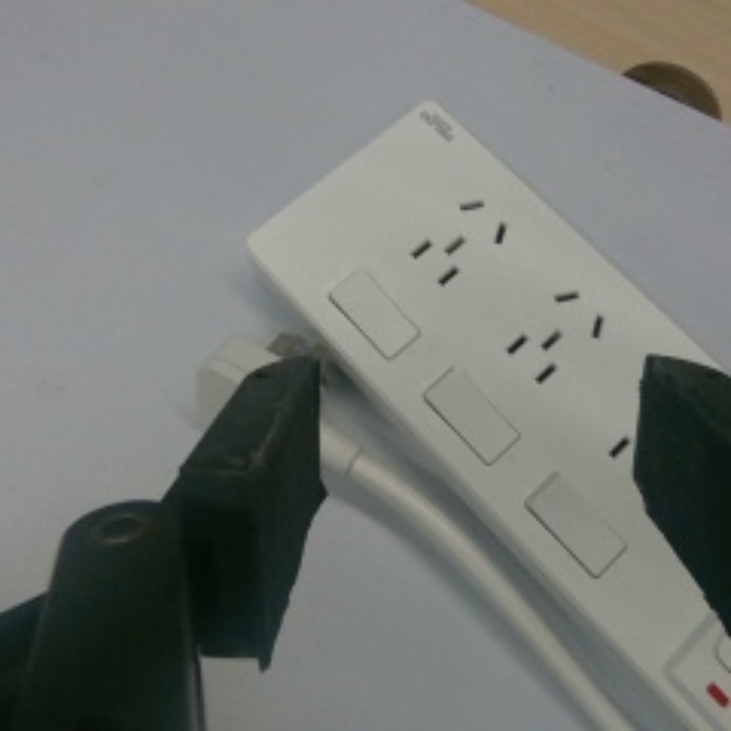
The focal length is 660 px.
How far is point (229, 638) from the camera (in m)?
0.073
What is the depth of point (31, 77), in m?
0.259
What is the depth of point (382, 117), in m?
0.259
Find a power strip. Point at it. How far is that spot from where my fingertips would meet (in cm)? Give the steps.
Where the fingertips would meet: pixel (471, 403), depth ≈ 11.2 cm
Power strip: pixel (488, 327), depth ≈ 20.9 cm
Forward = object depth - fingertip depth = 20.9 - 11.2 = 9.7 cm
Right of the fingertips ≈ 1.3 cm
Down from the fingertips ≈ -1.8 cm
Distance = √(forward² + right² + down²) = √(9.7² + 1.3² + (-1.8)²) = 10.0 cm
